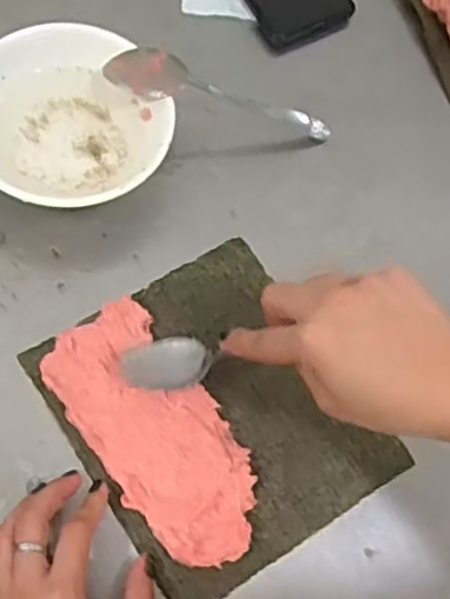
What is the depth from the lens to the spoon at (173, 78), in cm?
51.4
